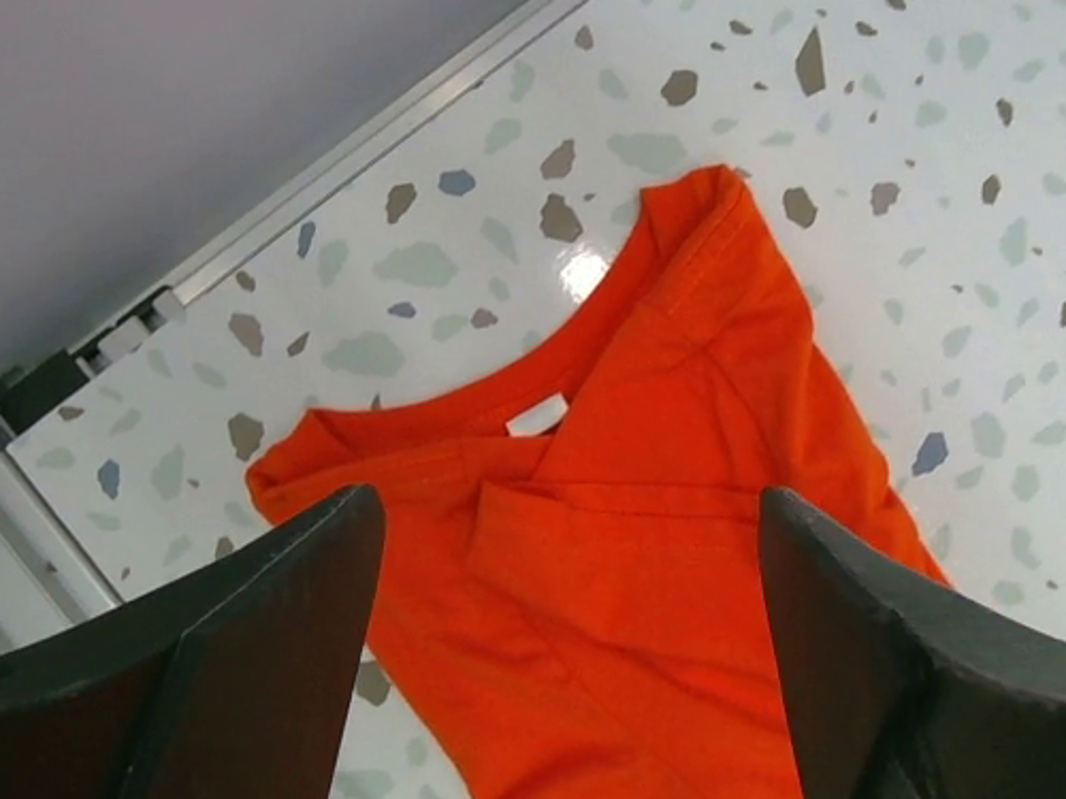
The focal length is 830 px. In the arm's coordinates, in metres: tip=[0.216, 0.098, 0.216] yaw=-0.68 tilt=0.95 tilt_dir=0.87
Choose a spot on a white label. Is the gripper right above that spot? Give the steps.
White label: at (544, 414)
Where the gripper would land: (570, 479)
Error right in the picture ≈ -0.011 m
Error up in the picture ≈ 0.026 m
Picture right, in the arm's axes = (cos(yaw), sin(yaw)) = (cos(-0.68), sin(-0.68)) = (0.778, -0.629)
Picture up, in the arm's axes = (-sin(yaw), cos(yaw)) = (0.629, 0.778)
Move = error right × picture right + error up × picture up = -0.011 × (0.778, -0.629) + 0.026 × (0.629, 0.778) = (0.008, 0.027) m
Target = tip + move = (0.216, 0.098) + (0.008, 0.027) = (0.224, 0.125) m
Distance to move = √(0.008² + 0.027²) = 0.028 m
Lined up (within 0.02 m)? 0.028 ≥ 0.02, so no
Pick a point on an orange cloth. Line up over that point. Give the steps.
Orange cloth: at (568, 618)
Where the gripper would land: (570, 479)
Error right in the picture ≈ 0.000 m
Error up in the picture ≈ -0.055 m
Picture right, in the arm's axes = (cos(yaw), sin(yaw)) = (cos(-0.68), sin(-0.68)) = (0.778, -0.629)
Picture up, in the arm's axes = (-sin(yaw), cos(yaw)) = (0.629, 0.778)
Move = error right × picture right + error up × picture up = 0.000 × (0.778, -0.629) + (-0.055) × (0.629, 0.778) = (-0.035, -0.043) m
Target = tip + move = (0.216, 0.098) + (-0.035, -0.043) = (0.181, 0.055) m
Distance to move = √((-0.035)² + (-0.043)²) = 0.055 m
Lined up before the move (within 0.02 m)? 0.055 ≥ 0.02, so no
